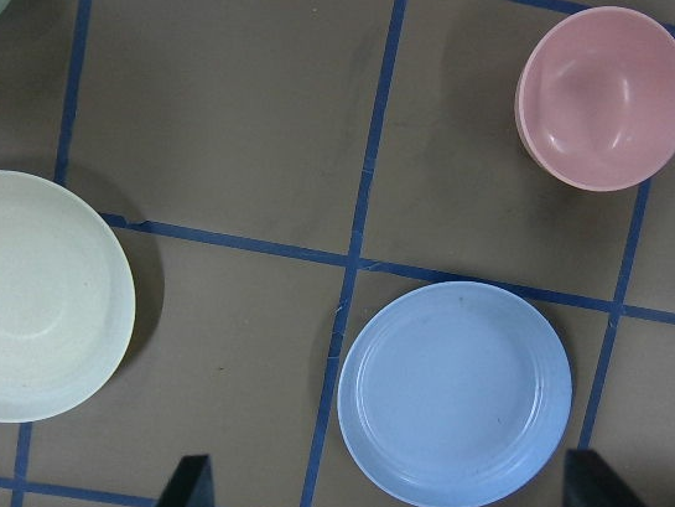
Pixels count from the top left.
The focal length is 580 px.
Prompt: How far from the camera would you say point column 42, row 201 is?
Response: That's 0.453m.

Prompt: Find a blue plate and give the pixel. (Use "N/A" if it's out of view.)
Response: column 453, row 394

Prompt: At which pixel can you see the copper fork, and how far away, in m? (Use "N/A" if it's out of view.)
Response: N/A

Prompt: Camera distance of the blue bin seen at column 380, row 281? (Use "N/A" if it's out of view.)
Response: N/A

